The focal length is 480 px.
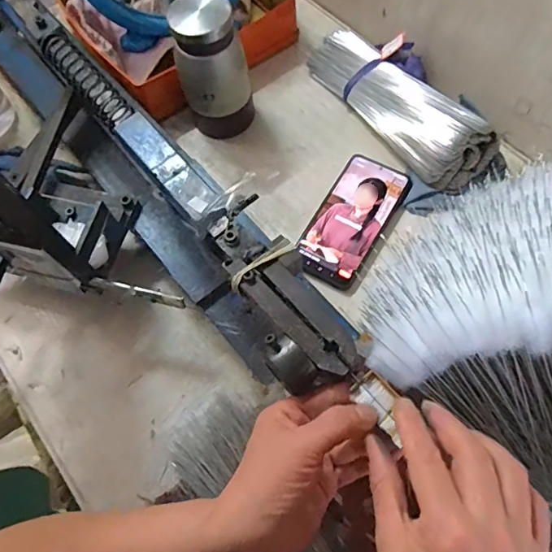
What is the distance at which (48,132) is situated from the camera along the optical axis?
1.728 ft

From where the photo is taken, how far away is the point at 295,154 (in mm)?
597

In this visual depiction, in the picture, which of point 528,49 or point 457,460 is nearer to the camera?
point 457,460

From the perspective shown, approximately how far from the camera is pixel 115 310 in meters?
0.527

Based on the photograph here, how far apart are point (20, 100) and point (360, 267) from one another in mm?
530

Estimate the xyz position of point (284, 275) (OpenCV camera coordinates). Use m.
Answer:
(0.006, -0.001, 0.360)

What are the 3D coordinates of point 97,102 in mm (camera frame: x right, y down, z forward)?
(-165, -160, 441)

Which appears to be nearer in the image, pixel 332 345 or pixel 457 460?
pixel 457 460

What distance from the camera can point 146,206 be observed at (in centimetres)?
51.7

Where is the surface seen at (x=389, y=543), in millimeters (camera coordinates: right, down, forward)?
(63, 147, 270)

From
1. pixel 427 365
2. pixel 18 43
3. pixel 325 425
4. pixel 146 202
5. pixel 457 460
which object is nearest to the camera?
pixel 457 460

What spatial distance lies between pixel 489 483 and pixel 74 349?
1.372ft

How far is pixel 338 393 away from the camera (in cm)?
33.4

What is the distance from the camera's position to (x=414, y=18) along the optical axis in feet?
1.922

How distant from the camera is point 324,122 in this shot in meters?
0.614

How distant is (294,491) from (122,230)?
31.8 cm

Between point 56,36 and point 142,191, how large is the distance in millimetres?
172

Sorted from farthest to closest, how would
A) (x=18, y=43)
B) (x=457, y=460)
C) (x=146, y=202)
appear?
(x=18, y=43) > (x=146, y=202) > (x=457, y=460)

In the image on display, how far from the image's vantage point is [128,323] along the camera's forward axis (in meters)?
0.520

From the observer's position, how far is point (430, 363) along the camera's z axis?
1.295 ft

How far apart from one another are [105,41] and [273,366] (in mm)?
519

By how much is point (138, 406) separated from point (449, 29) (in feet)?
1.794
